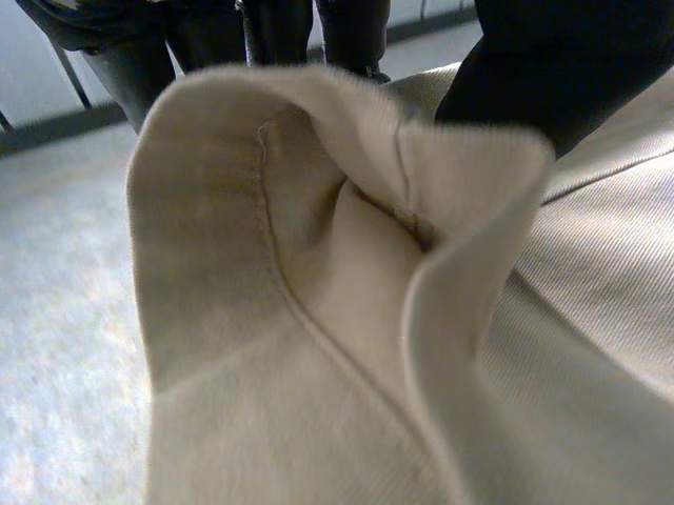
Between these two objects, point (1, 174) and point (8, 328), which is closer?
point (8, 328)

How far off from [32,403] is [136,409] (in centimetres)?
20.2

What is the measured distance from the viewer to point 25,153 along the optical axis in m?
1.270

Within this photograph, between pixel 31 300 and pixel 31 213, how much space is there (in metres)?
0.314

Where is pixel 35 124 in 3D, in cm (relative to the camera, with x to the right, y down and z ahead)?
(-93.0, -40.5, 125.8)

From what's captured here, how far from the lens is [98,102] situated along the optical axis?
4.288ft

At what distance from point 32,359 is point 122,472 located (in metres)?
0.329

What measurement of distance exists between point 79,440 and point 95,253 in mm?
457

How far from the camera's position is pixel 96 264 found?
3.187 ft

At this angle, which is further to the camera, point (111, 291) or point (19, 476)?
point (111, 291)

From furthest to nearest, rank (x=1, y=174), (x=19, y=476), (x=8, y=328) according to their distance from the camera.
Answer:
(x=1, y=174), (x=8, y=328), (x=19, y=476)

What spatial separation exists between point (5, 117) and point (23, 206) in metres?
0.328

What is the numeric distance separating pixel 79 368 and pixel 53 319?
15.6 centimetres

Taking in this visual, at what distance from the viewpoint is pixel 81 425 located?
2.390 ft

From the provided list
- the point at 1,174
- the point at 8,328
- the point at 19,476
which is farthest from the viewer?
the point at 1,174

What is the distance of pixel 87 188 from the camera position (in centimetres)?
115.4

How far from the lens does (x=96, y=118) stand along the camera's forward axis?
132.8 cm

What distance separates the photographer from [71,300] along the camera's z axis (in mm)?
909

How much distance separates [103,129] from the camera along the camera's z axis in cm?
134.2

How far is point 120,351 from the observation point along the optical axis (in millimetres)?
818

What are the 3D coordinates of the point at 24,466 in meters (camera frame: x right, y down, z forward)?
(-0.526, 0.354, 0.689)

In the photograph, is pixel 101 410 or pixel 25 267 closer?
pixel 101 410

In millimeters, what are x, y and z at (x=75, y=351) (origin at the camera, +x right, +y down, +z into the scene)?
(-528, 193, 824)
